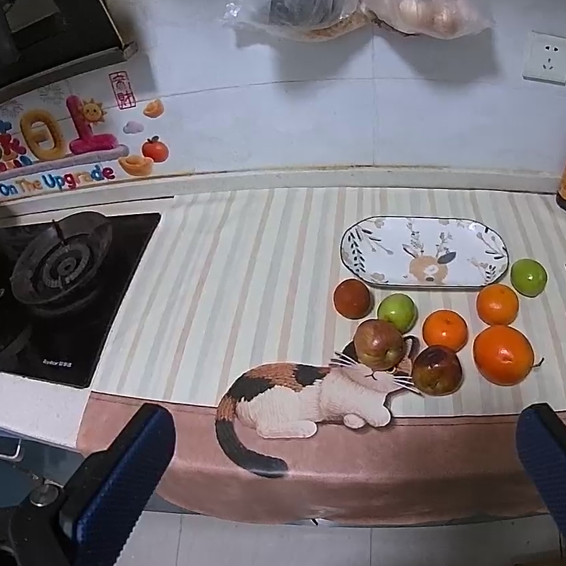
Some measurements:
1. Which edge of the photo, right or left, is the green apple farther from?
left
2. To approach the bare oval plate @ [422, 253], should a gripper at the image's centre head left or right in the picture?
right
3. Which image half, left or right, should the arm drop a lid in so it shares a side with the green apple?
right
